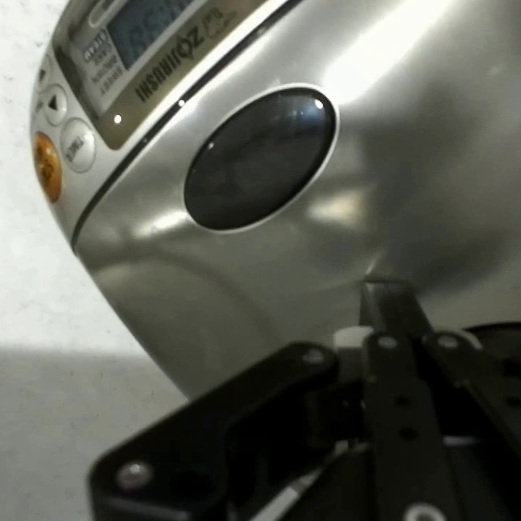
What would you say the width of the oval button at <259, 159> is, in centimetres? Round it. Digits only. 3
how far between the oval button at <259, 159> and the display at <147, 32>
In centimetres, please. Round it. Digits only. 6
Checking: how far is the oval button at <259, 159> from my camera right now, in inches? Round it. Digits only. 7
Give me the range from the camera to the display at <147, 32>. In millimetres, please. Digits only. 180
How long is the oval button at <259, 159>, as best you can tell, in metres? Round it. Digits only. 0.06
